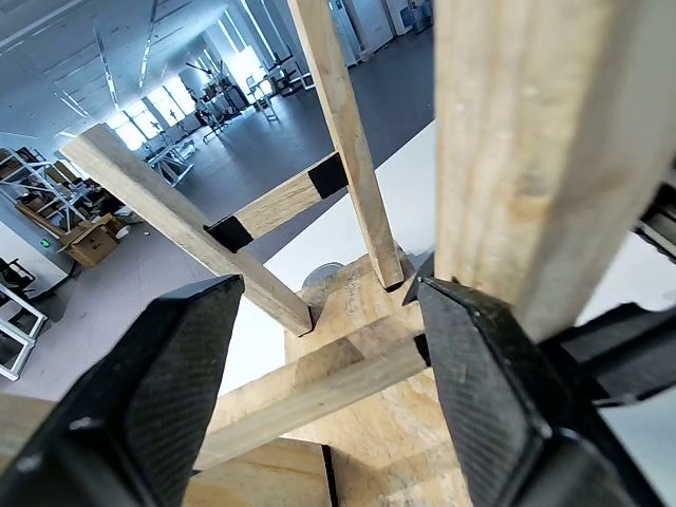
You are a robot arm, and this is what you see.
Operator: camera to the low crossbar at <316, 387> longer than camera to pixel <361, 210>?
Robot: no
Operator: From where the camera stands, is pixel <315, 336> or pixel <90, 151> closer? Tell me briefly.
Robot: The nearer one is pixel <90, 151>.
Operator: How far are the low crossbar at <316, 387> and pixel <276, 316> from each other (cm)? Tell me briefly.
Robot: Approximately 15.6 centimetres.
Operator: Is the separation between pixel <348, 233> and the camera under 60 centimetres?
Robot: yes
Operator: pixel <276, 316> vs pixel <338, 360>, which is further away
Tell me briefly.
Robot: Pixel <276, 316>, by depth.
